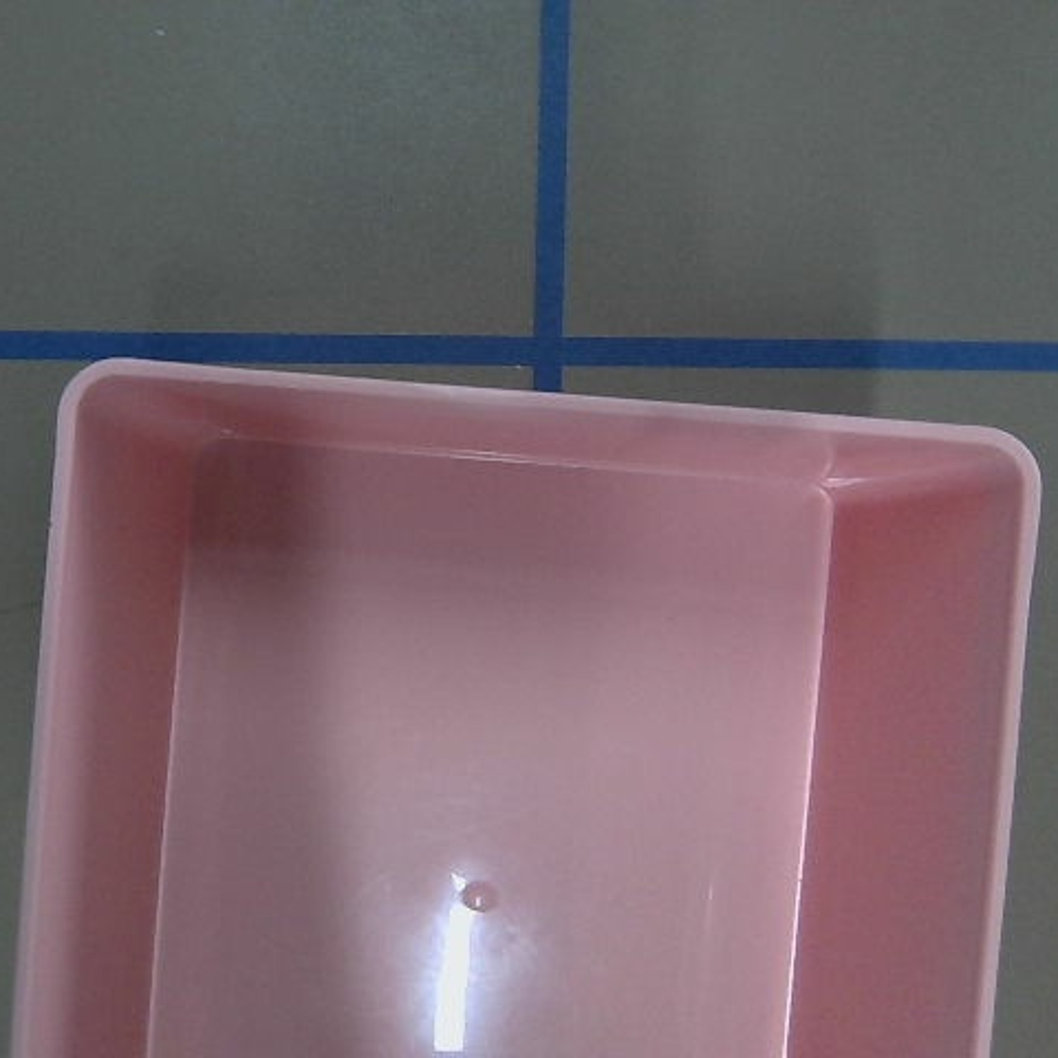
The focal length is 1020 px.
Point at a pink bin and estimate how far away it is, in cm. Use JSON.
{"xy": [486, 726], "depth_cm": 35.3}
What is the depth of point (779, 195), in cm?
35.2
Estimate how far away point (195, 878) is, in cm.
35.5
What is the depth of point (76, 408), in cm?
25.4
